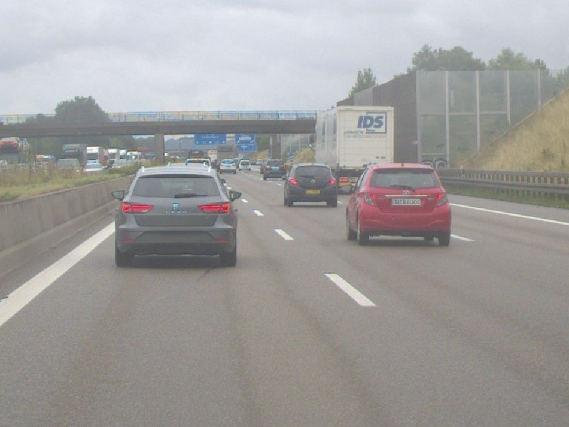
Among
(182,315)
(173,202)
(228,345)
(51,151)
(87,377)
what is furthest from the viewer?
(51,151)

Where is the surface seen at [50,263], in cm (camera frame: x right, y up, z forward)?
(-333, -70, 2917)

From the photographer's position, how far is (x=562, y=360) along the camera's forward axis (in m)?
15.9

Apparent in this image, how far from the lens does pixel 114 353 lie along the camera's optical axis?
1596 centimetres

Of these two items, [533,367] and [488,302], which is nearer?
[533,367]

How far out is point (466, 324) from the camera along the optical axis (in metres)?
19.2

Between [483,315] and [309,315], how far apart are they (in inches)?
68.1

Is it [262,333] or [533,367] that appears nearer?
[533,367]

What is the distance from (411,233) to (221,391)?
22.6m

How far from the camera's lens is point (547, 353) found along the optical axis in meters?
16.5

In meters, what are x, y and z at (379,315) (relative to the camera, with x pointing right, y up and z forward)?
(0.92, -0.99, 20.00)

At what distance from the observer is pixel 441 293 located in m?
23.6

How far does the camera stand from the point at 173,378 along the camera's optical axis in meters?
14.1

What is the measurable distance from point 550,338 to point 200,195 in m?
10.2

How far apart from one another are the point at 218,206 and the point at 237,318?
25.4ft

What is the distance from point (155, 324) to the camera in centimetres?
1889

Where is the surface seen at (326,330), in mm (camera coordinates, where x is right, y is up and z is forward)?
(371, -1036, 18351)

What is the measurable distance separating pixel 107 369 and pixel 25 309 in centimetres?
568

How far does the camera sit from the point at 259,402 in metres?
13.0

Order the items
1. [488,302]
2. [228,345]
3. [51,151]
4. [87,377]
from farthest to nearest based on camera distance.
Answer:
[51,151] > [488,302] > [228,345] > [87,377]

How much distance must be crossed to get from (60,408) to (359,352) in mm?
4201

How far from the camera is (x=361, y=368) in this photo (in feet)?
50.0

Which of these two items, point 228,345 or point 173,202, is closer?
point 228,345
